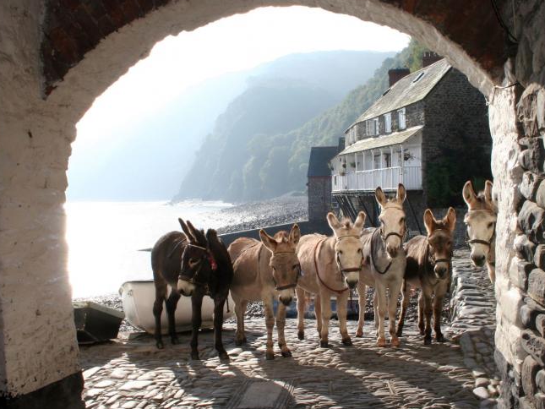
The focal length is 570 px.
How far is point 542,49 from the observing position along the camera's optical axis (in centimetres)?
298

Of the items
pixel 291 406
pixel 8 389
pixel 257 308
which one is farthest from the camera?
pixel 257 308

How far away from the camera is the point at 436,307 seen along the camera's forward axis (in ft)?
24.4

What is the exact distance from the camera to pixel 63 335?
452 centimetres

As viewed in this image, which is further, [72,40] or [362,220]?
[362,220]

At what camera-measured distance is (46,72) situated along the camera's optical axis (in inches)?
168

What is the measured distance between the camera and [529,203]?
331cm

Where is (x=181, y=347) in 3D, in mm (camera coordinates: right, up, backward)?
(-1272, -2002, -7950)

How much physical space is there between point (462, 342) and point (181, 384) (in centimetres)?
352

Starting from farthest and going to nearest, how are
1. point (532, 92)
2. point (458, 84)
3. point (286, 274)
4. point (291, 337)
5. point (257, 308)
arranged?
point (458, 84), point (257, 308), point (291, 337), point (286, 274), point (532, 92)

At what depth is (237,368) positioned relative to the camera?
21.7ft

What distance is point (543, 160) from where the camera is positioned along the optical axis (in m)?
3.04

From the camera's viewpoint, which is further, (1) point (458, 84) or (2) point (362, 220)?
(1) point (458, 84)

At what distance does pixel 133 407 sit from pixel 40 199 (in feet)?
7.15

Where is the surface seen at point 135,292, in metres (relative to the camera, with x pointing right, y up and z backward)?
(-2.08, -1.35, -8.70)

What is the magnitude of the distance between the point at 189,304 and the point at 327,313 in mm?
2361

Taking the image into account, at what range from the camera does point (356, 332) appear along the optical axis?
8529 mm

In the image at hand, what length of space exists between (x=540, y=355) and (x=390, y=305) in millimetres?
4400

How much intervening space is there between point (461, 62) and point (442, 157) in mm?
25806

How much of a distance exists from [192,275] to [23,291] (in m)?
2.74

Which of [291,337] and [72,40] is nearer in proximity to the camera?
[72,40]

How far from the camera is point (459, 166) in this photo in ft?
93.0

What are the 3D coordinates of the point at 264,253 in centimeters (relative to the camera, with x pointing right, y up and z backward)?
(-11, -64, -736)
